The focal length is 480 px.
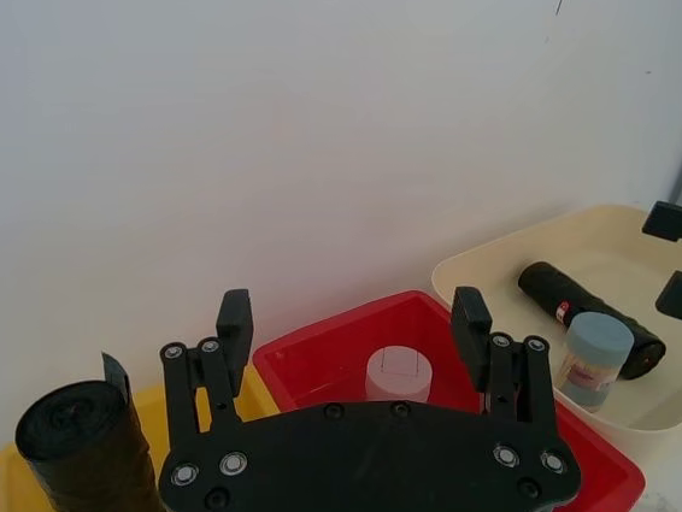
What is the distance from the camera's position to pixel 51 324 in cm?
36.0

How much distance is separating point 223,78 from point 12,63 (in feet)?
0.410

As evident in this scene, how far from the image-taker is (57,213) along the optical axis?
0.325 m

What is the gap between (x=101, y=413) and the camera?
226 millimetres

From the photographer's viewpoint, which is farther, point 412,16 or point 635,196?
point 635,196

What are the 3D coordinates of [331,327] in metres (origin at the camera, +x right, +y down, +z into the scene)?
(-0.008, 0.066, 0.438)

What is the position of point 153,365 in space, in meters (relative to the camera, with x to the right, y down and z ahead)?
(-0.167, 0.098, 0.423)

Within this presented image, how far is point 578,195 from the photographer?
66.0 cm

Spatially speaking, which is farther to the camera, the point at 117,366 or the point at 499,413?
the point at 117,366

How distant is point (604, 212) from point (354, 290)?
40.0cm

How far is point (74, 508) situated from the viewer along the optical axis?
0.746 feet

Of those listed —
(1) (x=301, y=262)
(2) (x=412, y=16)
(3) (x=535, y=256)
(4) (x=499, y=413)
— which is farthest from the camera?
(3) (x=535, y=256)

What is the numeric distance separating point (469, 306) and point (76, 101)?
10.88 inches

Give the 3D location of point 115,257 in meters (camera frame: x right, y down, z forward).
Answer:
(-0.171, 0.001, 0.360)

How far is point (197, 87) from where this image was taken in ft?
1.093

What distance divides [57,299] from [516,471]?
353mm

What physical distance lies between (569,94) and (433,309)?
0.305m

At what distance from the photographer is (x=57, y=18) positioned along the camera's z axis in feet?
0.904

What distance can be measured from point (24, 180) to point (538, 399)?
32.4 cm

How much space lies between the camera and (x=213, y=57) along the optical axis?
12.96 inches

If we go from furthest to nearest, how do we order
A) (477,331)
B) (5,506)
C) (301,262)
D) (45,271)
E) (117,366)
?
(301,262), (45,271), (5,506), (117,366), (477,331)

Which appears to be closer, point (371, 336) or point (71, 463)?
point (71, 463)

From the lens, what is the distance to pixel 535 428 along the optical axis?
11.8cm
